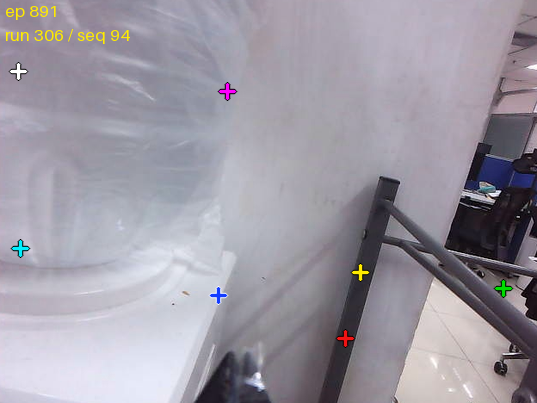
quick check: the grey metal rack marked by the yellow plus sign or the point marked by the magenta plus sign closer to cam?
point marked by the magenta plus sign
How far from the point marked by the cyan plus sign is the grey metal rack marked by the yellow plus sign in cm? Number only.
34.5
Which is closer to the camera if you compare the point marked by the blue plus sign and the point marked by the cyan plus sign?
point marked by the cyan plus sign
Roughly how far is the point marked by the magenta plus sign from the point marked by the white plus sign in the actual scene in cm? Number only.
12.7
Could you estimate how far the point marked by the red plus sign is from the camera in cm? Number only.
48.5
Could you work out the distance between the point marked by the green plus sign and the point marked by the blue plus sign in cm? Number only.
370.4
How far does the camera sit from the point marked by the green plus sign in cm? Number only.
336.2
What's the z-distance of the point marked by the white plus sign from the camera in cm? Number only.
19.9
